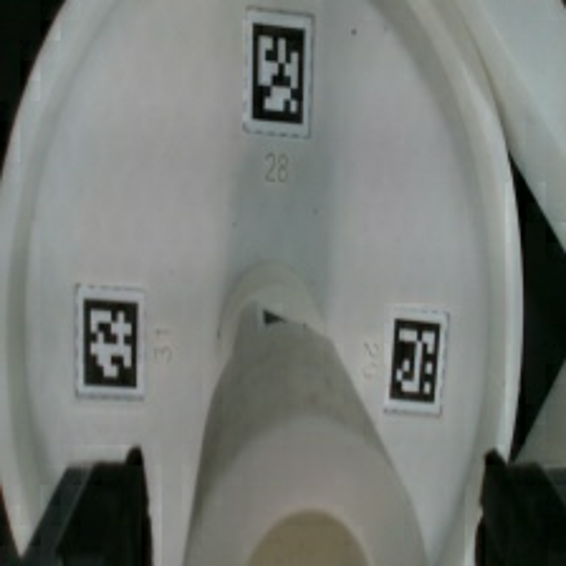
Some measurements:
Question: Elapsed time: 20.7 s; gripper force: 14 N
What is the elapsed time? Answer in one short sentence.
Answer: The elapsed time is 20.7 s.

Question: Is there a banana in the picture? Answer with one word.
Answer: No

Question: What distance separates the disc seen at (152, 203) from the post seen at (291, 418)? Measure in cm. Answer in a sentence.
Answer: That's roughly 10.9 cm.

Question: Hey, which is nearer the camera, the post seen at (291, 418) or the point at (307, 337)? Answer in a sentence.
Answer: That would be the post seen at (291, 418).

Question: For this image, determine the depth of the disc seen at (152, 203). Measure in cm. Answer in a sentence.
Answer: The camera is 15.5 cm from the disc seen at (152, 203).

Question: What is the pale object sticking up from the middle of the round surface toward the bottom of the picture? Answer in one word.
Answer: Post

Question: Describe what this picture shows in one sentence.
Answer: A round white disc with a pale post rising from its middle and three square black-and-white markers stuck around it, with dark gripper fingers at the lower left and right edges.

